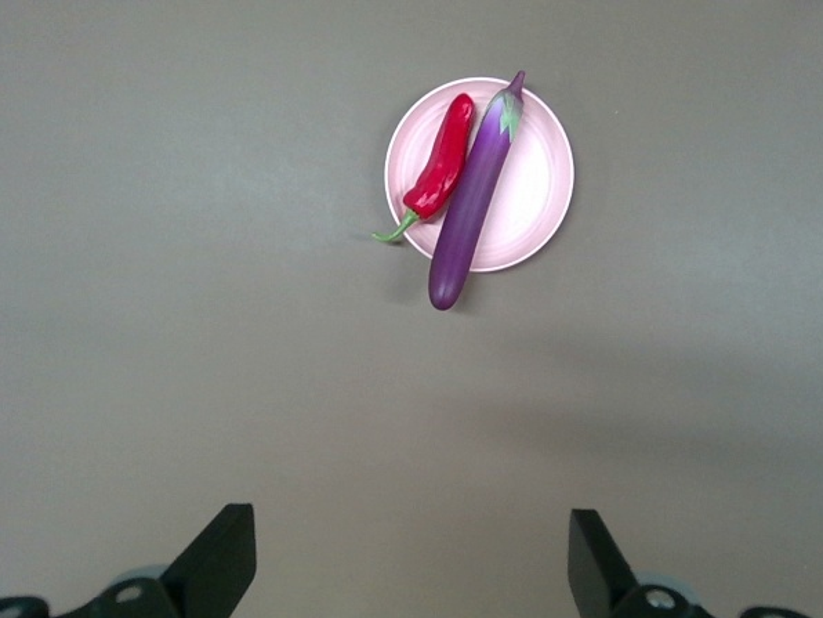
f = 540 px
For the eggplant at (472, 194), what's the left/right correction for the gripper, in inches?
right 1.4
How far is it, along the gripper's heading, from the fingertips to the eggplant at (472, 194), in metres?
0.384
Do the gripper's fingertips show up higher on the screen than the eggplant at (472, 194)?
no
